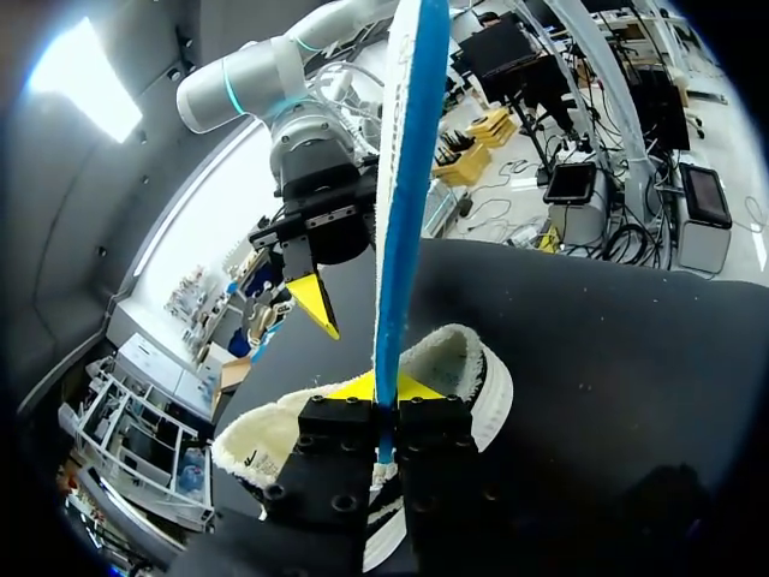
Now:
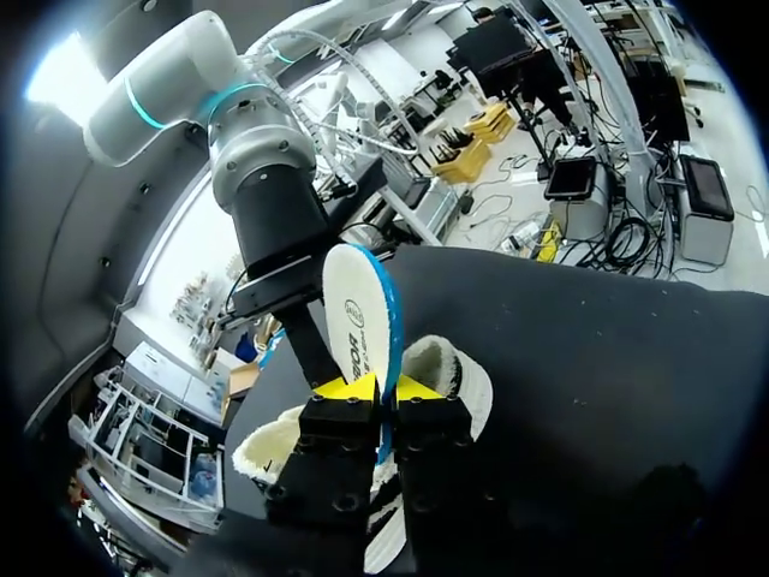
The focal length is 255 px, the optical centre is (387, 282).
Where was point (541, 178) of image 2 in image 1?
[540, 183]
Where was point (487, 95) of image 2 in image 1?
[489, 100]
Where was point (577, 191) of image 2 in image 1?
[576, 196]
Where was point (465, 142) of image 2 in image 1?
[466, 145]
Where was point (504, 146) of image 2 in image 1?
[504, 150]
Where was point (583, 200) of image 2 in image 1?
[582, 204]
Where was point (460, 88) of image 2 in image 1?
[463, 92]
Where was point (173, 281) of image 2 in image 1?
[169, 273]
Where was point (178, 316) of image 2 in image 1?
[172, 309]
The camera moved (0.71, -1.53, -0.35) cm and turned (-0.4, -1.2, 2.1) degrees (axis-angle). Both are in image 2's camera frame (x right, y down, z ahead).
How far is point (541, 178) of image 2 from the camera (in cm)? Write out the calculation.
Same point in image 1: (540, 183)
Lens distortion: too large to triangulate
Depth ~ 133.2 cm
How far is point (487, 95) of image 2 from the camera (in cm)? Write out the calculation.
Same point in image 1: (489, 100)
Lens distortion: too large to triangulate
Depth ~ 243.9 cm
